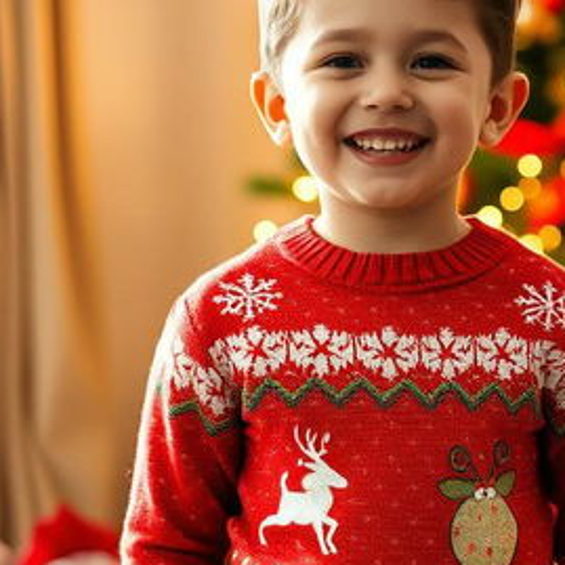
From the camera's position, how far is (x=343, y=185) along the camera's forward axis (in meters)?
1.28

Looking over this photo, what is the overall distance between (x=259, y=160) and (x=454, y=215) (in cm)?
290

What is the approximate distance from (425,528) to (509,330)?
0.14 metres

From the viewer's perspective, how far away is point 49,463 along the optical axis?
391 cm

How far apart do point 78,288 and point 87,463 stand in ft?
1.13

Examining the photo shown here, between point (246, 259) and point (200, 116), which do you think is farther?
point (200, 116)

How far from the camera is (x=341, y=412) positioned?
1.26m

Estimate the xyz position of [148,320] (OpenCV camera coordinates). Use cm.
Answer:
(-28, 8, 418)

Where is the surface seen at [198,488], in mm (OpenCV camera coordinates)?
(-57, 138, 1326)

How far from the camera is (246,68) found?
422 cm

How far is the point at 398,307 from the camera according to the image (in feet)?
4.21

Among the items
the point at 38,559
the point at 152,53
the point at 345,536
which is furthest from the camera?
the point at 152,53

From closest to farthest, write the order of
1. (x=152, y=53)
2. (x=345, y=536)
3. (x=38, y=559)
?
(x=345, y=536), (x=38, y=559), (x=152, y=53)

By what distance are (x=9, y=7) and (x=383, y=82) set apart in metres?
2.69

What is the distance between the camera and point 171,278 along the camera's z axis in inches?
166

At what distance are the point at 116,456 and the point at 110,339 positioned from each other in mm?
245

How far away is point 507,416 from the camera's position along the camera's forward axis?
4.18 ft

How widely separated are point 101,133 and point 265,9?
9.11ft

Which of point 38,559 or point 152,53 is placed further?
point 152,53

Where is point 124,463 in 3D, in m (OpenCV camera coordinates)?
(-0.33, 0.38, 4.15)

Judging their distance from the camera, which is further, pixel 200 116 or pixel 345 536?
pixel 200 116

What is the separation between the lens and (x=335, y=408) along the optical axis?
1.26m

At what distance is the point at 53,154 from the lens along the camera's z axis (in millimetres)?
3876
